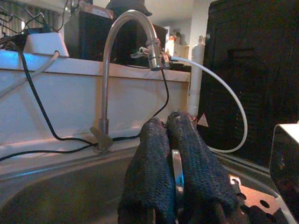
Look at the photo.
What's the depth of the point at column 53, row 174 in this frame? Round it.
The point at column 53, row 174 sits about 40 cm away.

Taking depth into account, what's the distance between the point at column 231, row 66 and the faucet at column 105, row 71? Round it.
Somewhere around 34 cm.

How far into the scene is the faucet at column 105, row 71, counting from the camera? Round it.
The camera is 47 cm from the faucet at column 105, row 71.

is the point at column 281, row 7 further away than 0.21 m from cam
yes

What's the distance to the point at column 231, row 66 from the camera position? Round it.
Approximately 53 cm.

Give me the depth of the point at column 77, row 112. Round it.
50 cm from the camera.

